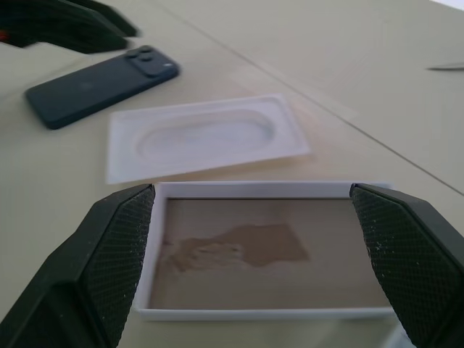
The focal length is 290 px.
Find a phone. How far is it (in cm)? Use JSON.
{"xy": [98, 86], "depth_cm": 31.5}
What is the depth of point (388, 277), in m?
0.077
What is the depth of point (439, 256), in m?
0.060
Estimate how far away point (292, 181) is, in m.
0.223
